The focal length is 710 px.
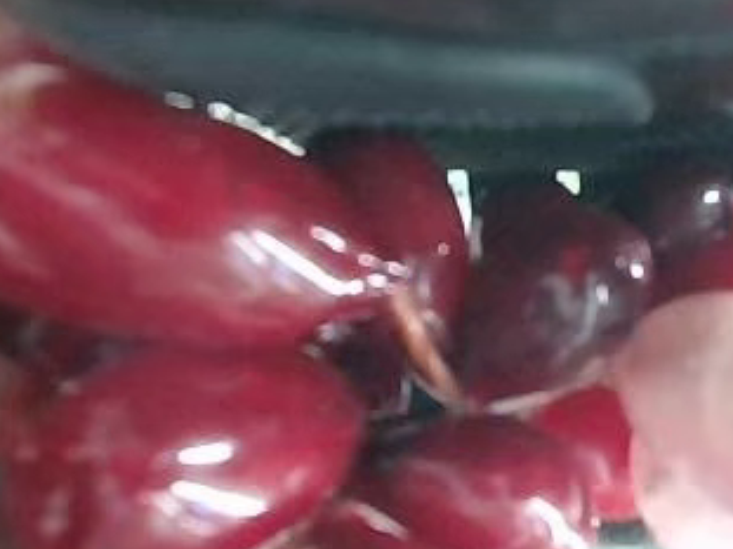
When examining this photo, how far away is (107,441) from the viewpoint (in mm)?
77

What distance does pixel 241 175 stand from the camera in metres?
0.075

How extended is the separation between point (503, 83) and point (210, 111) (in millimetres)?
29

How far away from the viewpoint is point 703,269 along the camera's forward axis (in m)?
0.083

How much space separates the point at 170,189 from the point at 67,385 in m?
0.022

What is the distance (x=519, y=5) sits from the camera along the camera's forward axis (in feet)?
0.172

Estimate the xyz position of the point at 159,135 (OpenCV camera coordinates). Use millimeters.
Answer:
(-18, -12, 74)

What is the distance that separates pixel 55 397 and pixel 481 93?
0.169 feet

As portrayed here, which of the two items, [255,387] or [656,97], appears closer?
[656,97]

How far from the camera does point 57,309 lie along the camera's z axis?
0.259 feet

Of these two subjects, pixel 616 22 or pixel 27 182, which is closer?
pixel 616 22

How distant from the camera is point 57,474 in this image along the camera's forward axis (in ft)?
0.247

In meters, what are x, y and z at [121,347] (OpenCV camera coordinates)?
(-0.025, 0.008, 0.084)

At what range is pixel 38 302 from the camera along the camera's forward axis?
0.258 ft

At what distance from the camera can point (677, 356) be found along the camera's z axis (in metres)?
0.079

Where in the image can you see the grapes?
(170, 349)

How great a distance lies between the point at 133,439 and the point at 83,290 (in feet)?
0.050
